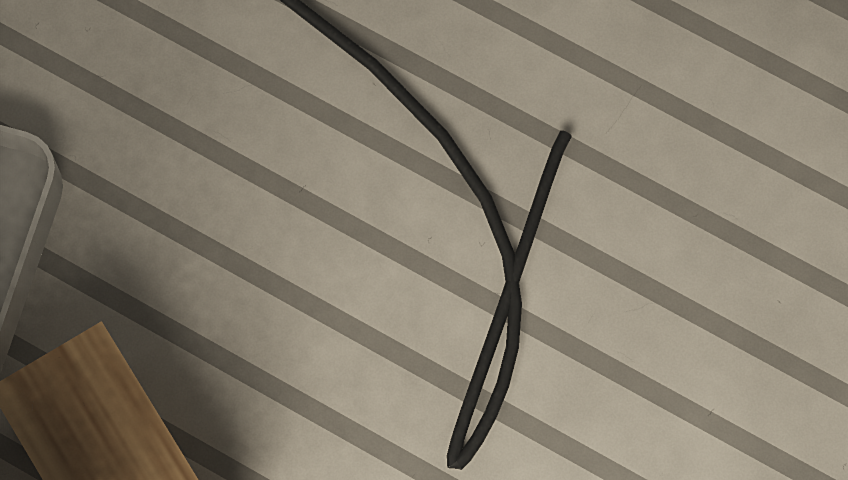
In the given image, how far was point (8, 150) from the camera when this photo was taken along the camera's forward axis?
39.66 inches

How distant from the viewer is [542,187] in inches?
39.37

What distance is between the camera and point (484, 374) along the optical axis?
0.978m

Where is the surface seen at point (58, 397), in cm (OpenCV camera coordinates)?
(-13.4, 5.8, 91.7)

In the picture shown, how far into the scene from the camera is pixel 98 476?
90.8cm

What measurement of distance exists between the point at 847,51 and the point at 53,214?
0.330 metres

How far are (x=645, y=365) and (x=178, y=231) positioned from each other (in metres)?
0.194

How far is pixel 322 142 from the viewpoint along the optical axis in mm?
1012

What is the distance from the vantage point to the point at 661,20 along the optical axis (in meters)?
1.027

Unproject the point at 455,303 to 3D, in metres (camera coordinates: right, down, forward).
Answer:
(0.013, 0.025, 0.991)

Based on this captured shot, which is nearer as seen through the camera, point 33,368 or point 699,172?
point 33,368

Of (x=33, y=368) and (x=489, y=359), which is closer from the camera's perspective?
(x=33, y=368)

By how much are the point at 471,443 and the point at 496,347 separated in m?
0.040

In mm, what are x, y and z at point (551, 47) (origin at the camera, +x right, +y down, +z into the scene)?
(52, -79, 1024)

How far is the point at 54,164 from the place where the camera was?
98.5cm

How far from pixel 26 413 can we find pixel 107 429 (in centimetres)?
3.1

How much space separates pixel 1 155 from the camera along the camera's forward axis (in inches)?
39.64

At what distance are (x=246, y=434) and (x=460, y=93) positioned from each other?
16.5cm

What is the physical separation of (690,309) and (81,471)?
251 millimetres

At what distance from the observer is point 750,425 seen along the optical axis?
977 mm

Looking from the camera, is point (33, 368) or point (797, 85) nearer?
point (33, 368)
